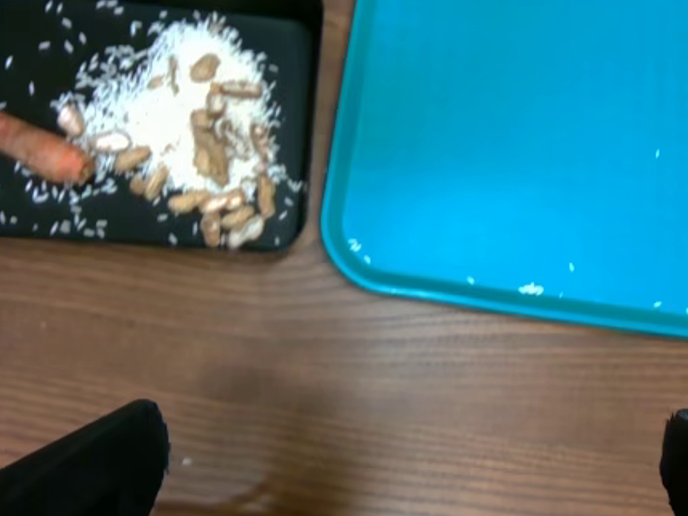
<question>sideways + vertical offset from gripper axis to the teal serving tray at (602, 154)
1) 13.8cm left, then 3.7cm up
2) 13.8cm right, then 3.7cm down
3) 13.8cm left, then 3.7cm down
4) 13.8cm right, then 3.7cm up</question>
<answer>2</answer>
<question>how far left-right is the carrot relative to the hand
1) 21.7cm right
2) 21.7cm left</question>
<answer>2</answer>
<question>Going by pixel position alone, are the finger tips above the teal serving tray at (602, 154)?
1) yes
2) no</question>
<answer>2</answer>
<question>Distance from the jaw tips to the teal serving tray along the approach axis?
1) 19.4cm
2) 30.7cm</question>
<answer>2</answer>
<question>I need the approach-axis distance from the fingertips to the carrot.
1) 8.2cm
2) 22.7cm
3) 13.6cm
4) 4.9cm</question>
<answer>2</answer>
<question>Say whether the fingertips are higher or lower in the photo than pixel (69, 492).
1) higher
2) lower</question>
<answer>1</answer>
